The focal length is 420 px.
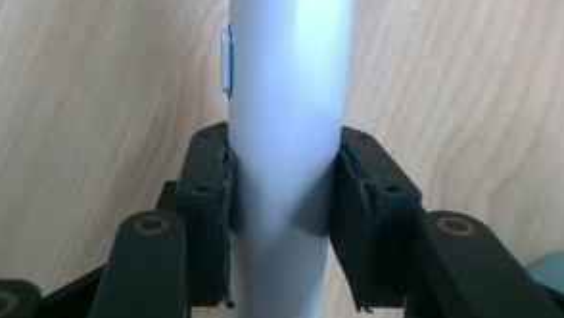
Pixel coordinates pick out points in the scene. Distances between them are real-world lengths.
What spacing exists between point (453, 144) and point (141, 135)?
0.398ft

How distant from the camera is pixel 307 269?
95 mm

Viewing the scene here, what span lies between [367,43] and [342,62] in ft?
0.275

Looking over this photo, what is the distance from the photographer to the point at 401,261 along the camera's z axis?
0.257 ft

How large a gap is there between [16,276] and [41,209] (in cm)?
2.3

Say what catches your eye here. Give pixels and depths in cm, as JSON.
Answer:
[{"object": "silver-grey handle", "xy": [284, 94], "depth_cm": 7.9}]

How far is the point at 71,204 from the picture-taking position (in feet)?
0.431

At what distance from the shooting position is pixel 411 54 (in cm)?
16.5

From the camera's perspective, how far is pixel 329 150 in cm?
8.7

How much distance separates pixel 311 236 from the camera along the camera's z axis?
92 millimetres

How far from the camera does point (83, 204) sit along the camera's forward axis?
13.2 cm

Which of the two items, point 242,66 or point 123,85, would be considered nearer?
point 242,66

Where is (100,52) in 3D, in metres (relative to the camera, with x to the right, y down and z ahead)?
(-0.060, -0.035, 0.131)

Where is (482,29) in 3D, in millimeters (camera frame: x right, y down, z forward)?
(81, -53, 174)

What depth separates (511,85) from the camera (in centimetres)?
18.0

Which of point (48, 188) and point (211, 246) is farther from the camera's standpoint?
point (48, 188)

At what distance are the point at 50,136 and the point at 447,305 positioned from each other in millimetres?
121

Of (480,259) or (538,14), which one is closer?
(480,259)
